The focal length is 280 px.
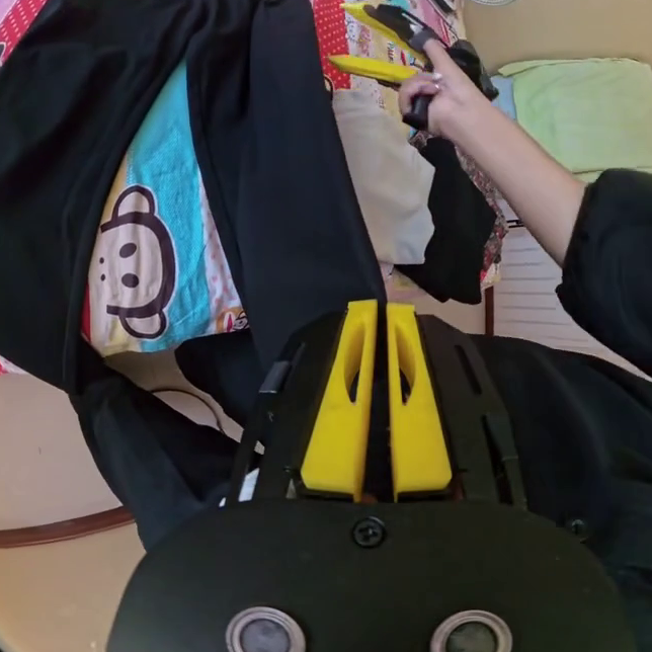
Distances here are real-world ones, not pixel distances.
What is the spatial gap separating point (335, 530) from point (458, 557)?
0.025 meters

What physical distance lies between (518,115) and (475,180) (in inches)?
62.46

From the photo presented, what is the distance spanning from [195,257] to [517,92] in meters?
2.499

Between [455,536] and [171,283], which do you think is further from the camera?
[171,283]

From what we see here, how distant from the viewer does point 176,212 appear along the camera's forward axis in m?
0.426

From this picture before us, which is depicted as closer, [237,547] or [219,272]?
[237,547]

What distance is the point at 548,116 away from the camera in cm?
128.1

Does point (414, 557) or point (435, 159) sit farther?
point (435, 159)

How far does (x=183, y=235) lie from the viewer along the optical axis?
1.442 feet

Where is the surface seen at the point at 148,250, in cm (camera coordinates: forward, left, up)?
(40.9, 29.0, 11.4)

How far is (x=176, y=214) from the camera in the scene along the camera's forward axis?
426 mm

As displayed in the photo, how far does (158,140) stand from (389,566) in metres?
0.579

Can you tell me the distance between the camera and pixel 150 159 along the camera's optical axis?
38.5cm

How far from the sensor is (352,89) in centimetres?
61.4

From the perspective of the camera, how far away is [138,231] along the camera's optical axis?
0.393 meters

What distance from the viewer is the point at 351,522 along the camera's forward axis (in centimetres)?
5.0

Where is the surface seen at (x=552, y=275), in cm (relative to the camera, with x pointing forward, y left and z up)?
(206.9, -209.0, 45.9)

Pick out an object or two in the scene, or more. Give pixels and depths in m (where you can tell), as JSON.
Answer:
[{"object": "black pants", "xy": [266, 149]}, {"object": "cartoon-print bedspread", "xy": [145, 260], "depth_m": 0.409}]
